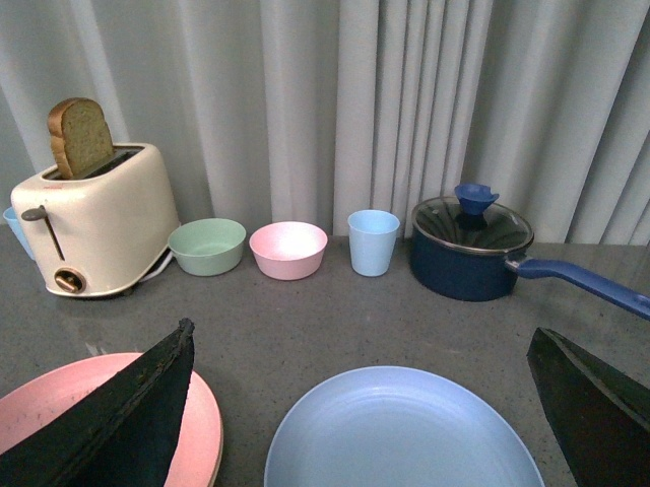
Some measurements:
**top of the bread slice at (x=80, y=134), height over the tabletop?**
Approximately 23.1 centimetres.

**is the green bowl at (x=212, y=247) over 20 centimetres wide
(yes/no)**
No.

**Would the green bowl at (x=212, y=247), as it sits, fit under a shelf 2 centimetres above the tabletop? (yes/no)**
No.

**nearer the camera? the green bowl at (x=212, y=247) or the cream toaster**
The cream toaster.

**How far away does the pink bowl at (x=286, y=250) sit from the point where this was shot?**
Approximately 64.9 centimetres.

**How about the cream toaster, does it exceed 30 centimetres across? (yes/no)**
No.

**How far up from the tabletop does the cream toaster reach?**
Approximately 15.8 centimetres.

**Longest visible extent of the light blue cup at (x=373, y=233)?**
Approximately 10.3 centimetres.

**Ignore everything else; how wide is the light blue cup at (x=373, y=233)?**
Approximately 6.2 centimetres.

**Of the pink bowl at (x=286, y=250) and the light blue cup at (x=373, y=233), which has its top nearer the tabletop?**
The pink bowl.

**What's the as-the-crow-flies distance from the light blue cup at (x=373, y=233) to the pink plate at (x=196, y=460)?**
Approximately 34.1 centimetres.

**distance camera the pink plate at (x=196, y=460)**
Approximately 33.5 centimetres.

